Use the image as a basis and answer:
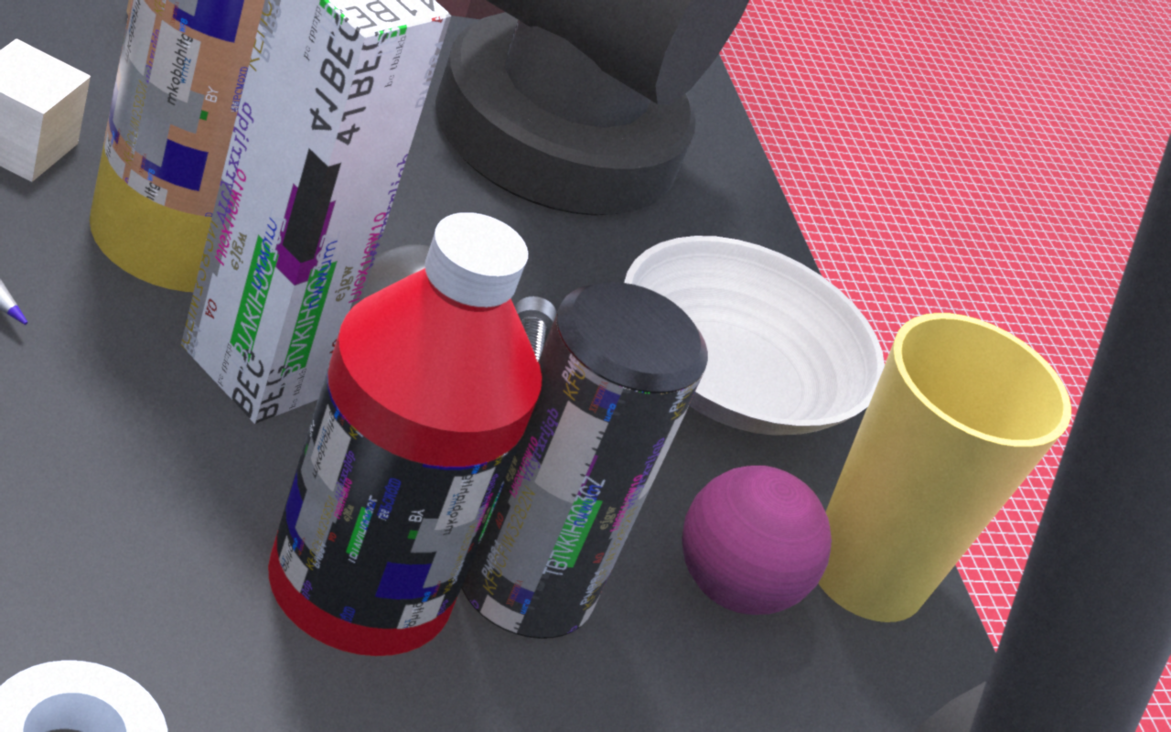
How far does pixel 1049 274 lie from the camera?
257.0cm

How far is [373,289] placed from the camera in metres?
0.80

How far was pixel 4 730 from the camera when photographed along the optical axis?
2.058 ft

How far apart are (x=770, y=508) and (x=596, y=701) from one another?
0.315 ft

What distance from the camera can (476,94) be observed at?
937 mm

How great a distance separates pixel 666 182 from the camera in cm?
96.7

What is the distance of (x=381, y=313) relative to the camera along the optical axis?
0.66m

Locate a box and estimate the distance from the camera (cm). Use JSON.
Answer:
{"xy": [307, 190], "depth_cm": 71.8}

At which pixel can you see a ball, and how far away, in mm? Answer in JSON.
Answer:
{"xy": [757, 540], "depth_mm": 753}

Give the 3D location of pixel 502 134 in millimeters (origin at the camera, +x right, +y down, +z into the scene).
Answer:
(-38, -105, 929)

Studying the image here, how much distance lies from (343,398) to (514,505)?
3.28 inches

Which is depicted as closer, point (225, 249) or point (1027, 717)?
point (1027, 717)

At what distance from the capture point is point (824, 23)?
9.430ft

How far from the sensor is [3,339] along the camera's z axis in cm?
77.8

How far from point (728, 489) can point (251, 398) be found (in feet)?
0.61

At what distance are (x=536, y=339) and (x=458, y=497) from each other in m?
0.19

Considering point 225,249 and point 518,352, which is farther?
point 225,249

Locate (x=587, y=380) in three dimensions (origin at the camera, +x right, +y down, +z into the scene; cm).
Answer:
(0.1, 0.5, 66.7)

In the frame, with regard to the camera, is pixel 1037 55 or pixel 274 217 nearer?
pixel 274 217
